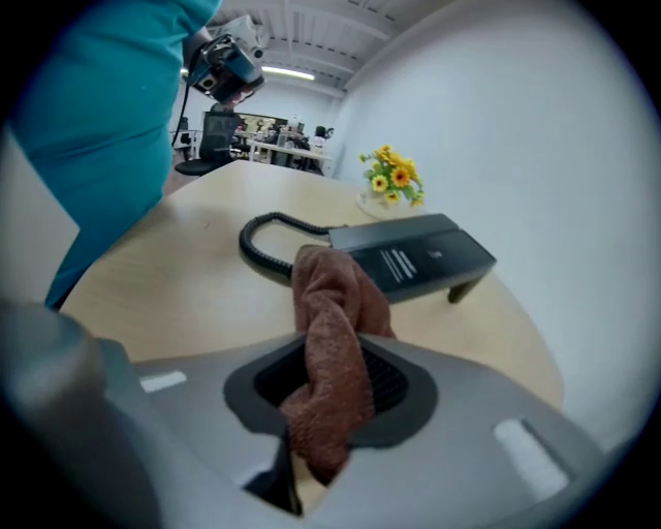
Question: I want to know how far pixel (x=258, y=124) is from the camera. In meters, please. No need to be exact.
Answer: Approximately 3.23 m.

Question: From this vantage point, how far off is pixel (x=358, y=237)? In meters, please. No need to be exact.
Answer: Around 0.19 m.

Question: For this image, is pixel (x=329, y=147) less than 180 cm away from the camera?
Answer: No.

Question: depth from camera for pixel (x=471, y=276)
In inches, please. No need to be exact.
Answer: I'd estimate 6 in.

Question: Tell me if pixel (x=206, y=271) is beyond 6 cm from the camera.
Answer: Yes.

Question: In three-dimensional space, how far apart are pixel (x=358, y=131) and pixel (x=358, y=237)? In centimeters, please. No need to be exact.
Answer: 261 cm or so.

